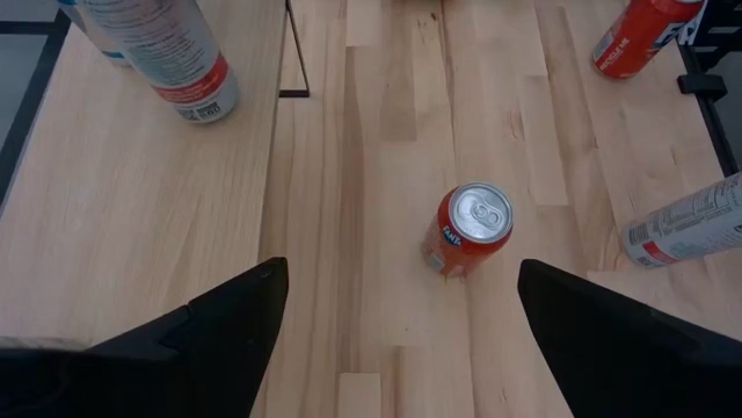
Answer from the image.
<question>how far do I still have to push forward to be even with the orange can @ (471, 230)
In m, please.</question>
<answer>0.189</answer>
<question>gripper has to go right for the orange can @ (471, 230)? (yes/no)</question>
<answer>yes</answer>
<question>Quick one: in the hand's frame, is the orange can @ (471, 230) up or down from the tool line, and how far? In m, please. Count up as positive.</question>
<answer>-0.064</answer>
